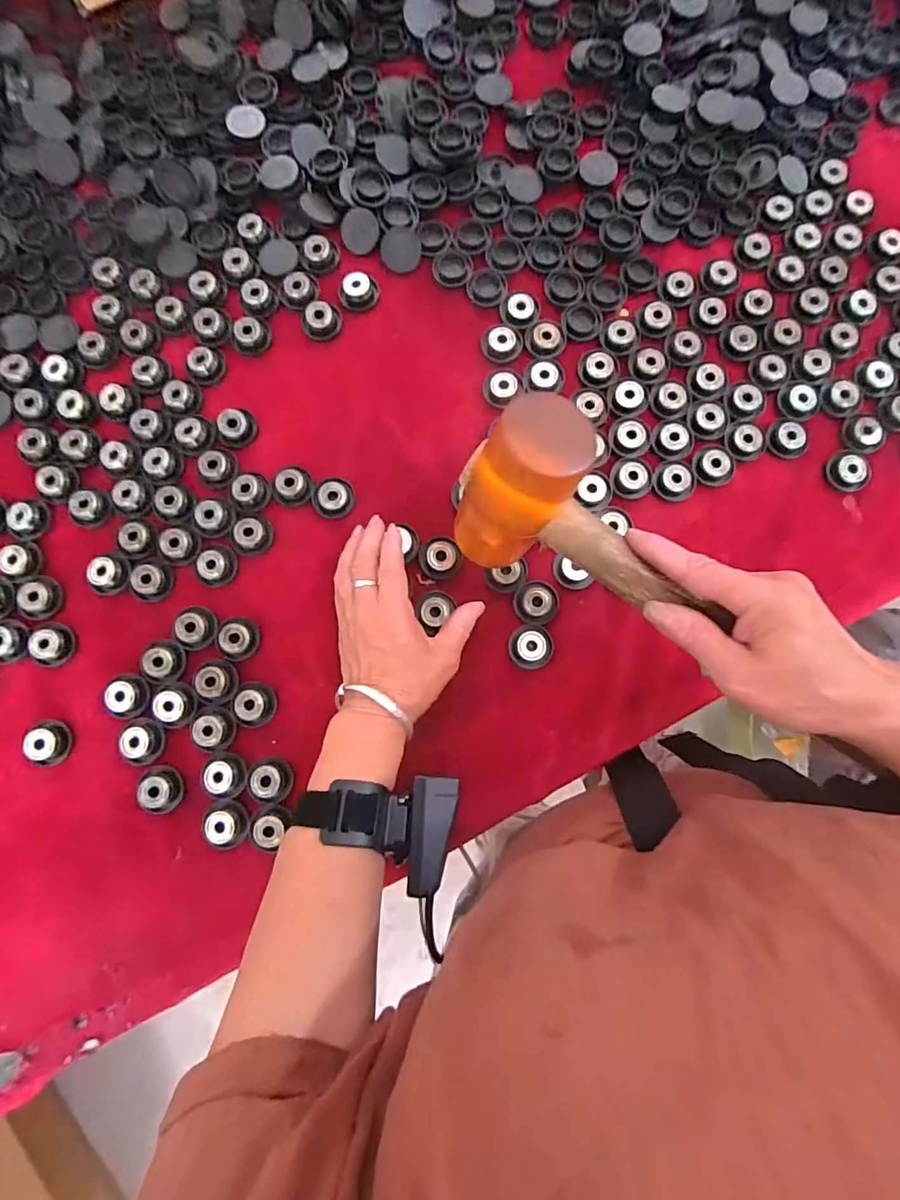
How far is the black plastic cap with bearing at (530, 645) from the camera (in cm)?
38.2
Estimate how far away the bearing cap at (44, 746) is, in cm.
37.3
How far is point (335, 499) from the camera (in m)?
0.393
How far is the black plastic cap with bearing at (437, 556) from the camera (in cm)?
39.0
